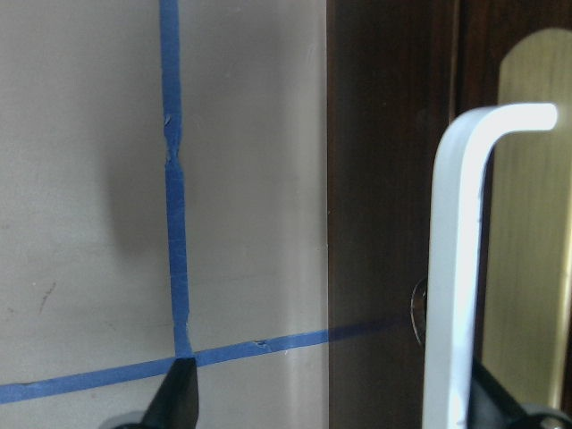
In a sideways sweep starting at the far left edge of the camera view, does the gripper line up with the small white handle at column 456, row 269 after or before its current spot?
after
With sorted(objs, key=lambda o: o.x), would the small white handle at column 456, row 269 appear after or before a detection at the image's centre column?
after
